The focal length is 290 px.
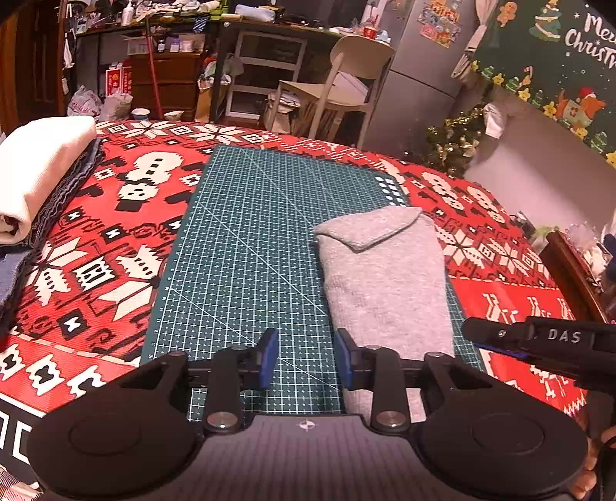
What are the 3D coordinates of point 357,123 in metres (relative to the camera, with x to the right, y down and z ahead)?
(0.312, -0.905, 1.606)

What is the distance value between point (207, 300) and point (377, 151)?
180.2cm

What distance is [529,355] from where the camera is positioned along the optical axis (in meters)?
0.133

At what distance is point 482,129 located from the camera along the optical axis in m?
1.238

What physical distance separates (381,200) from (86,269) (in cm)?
37.2

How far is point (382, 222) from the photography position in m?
0.272

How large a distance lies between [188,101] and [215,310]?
182.3cm

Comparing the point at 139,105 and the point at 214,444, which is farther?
the point at 139,105

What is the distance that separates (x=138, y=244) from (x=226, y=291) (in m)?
0.102

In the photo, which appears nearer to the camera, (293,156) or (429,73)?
(293,156)

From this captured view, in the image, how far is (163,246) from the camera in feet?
0.797

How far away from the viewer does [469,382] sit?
7.5cm

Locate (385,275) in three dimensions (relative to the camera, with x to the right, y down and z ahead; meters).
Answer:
(0.064, 0.005, 0.230)

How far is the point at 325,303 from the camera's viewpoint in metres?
0.244

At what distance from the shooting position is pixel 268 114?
163.5 centimetres

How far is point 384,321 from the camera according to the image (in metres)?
0.210

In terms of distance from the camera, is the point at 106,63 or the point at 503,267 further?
the point at 106,63

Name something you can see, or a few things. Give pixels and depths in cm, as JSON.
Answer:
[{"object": "red patterned tablecloth", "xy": [115, 239], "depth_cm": 23.2}, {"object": "folded grey garment", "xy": [385, 281], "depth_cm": 22.6}, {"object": "green cutting mat", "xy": [246, 246], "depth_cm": 26.7}]
